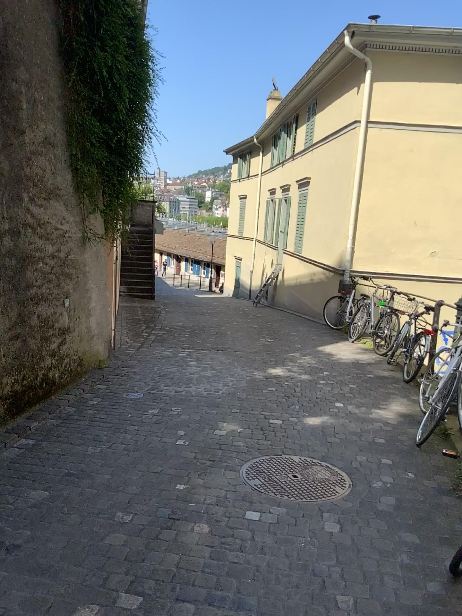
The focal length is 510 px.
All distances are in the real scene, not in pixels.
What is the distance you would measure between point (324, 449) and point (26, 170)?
328 centimetres

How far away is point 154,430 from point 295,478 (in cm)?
126

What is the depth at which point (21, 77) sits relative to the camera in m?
4.22

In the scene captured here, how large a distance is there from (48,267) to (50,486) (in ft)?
7.51

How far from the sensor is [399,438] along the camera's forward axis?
13.4 ft

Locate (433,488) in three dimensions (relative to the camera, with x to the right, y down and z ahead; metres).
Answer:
(1.26, 1.14, 3.21)

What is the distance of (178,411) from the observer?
14.8ft

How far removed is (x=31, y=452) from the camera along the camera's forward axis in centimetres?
345

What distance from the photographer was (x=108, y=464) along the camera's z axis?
3320mm

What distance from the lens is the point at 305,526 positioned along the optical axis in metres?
2.68

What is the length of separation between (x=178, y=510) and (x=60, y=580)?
0.76 meters

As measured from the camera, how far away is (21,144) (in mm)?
4125

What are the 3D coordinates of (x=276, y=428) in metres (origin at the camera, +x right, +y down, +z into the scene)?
(0.37, 1.01, 4.23)

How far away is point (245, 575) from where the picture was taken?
224cm

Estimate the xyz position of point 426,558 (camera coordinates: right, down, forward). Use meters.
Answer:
(0.93, 1.20, 2.44)

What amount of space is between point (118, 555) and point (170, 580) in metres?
0.31

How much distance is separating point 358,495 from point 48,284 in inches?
127

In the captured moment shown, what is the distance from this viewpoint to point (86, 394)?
191 inches
